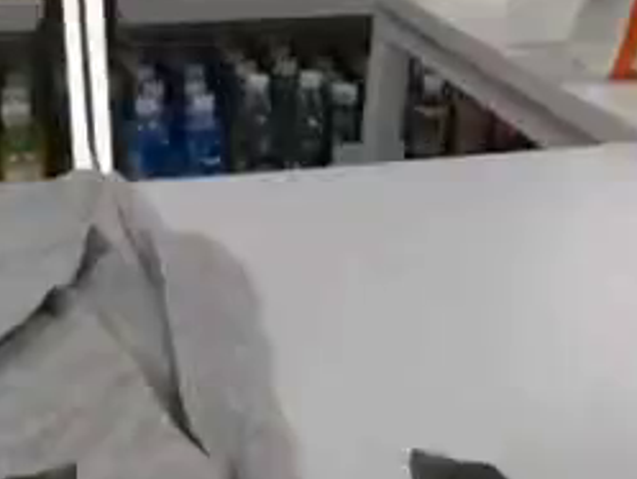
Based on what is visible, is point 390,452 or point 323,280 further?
point 323,280

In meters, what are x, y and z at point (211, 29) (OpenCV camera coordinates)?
(-0.178, -0.338, 1.392)

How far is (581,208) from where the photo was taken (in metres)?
0.47

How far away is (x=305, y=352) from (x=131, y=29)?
1.12 meters

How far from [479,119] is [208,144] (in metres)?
0.43

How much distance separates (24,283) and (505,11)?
64.6 cm

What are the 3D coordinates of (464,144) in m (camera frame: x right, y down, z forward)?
(0.225, -0.146, 1.379)

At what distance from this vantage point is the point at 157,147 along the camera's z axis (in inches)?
47.86

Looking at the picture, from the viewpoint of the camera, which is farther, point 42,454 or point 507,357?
point 507,357

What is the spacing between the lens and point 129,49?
135.2 centimetres

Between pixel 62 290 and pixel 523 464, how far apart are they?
0.20m

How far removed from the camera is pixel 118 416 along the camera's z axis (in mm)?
282

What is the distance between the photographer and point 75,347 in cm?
31.6

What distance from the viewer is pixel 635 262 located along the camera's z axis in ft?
1.36

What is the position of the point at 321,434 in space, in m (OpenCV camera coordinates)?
(0.000, 0.066, 0.286)

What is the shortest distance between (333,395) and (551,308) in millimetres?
118

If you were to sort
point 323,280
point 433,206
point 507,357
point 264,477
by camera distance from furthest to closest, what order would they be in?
1. point 433,206
2. point 323,280
3. point 507,357
4. point 264,477

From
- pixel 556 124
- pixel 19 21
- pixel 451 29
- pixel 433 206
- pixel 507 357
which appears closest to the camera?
pixel 507 357

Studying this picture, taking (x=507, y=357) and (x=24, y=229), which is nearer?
(x=507, y=357)

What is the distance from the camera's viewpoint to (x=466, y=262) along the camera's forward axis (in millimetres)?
403

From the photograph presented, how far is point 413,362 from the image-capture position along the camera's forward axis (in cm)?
32.9

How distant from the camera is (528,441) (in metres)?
0.29

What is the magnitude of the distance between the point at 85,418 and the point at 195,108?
3.219 ft
